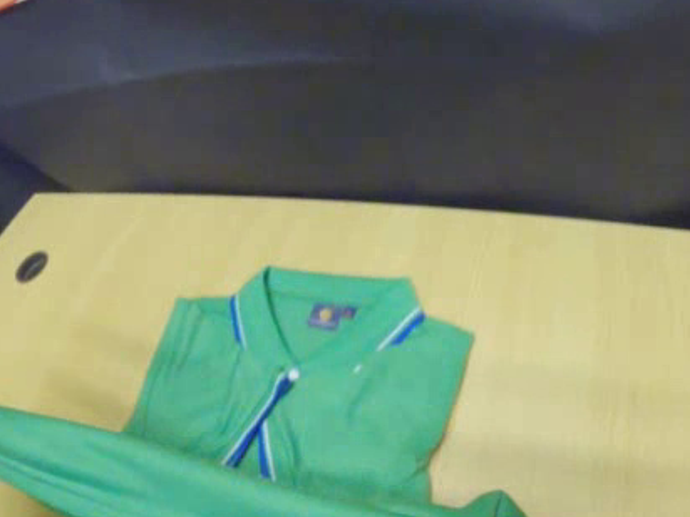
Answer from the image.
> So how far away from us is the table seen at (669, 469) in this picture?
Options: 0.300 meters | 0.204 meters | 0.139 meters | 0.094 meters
0.300 meters
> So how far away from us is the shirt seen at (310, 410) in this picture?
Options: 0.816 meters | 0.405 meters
0.405 meters
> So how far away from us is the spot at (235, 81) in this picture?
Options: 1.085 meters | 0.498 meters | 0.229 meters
0.498 meters
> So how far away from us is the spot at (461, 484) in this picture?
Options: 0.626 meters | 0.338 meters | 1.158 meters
0.338 meters
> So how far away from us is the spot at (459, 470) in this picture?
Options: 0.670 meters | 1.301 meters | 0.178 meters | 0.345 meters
0.345 meters
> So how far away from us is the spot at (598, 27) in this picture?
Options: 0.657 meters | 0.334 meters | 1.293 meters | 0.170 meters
0.334 meters
